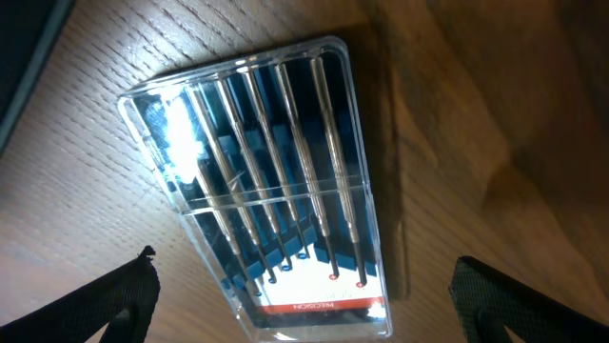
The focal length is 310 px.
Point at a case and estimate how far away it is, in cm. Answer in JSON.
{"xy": [244, 123], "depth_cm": 10.6}
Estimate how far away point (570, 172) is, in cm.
10.6
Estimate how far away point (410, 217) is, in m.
0.12
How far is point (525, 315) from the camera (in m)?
0.07
